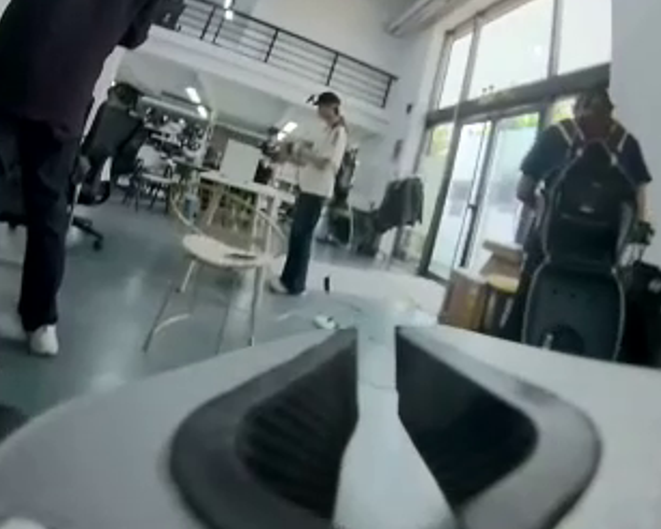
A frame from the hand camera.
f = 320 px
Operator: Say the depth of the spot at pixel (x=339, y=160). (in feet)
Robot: 7.9 feet
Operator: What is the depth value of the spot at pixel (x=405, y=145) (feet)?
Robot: 16.4 feet
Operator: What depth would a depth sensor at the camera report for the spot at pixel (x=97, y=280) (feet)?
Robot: 5.7 feet
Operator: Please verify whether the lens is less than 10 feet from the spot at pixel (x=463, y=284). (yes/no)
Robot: Yes
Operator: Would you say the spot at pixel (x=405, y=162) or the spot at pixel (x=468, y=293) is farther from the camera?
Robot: The spot at pixel (x=405, y=162)
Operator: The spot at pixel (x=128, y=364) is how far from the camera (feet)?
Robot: 4.1 feet
